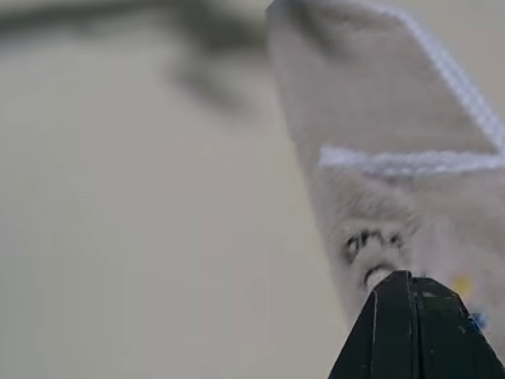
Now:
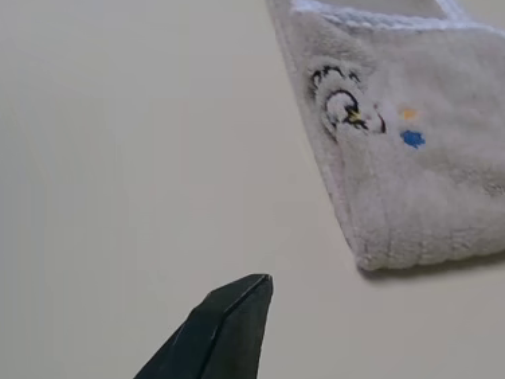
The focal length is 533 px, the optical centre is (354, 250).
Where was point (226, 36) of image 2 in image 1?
[251, 190]
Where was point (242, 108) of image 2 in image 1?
[270, 284]
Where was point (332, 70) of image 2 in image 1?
[371, 237]
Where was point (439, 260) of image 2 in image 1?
out of view
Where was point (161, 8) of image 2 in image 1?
[182, 159]
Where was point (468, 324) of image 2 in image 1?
out of view
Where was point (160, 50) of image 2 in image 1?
[179, 213]
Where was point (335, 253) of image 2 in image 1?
out of view
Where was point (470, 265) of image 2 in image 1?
out of view
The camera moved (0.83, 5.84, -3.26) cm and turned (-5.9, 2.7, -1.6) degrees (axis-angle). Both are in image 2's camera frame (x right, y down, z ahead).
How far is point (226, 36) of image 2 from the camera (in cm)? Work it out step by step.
Same point in image 1: (251, 190)
Lens distortion: small
Corrected for the turn = (251, 190) rotated by (5.9, -2.7, 1.6) degrees = (225, 129)
Parallax in y = 129 − 36 = 93 px
Pixels from centre = 129 − 250 = -121 px
Depth = (focal length × move down − pixels from centre × move ahead) / parallax = (533 × 5.84 − (-121) × (-3.26)) / 93 = (3112.72 − 394.46) / 93 = 2718.26 / 93 = 29.2 cm
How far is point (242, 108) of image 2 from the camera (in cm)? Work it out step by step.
Same point in image 1: (270, 284)
Lens distortion: small
Corrected for the turn = (270, 284) rotated by (5.9, -2.7, 1.6) degrees = (244, 226)
Parallax in y = 226 − 108 = 118 px
Pixels from centre = 226 − 250 = -24 px
Depth = (focal length × move down − pixels from centre × move ahead) / parallax = (533 × 5.84 − (-24) × (-3.26)) / 118 = (3112.72 − 78.24) / 118 = 3034.48 / 118 = 25.7 cm
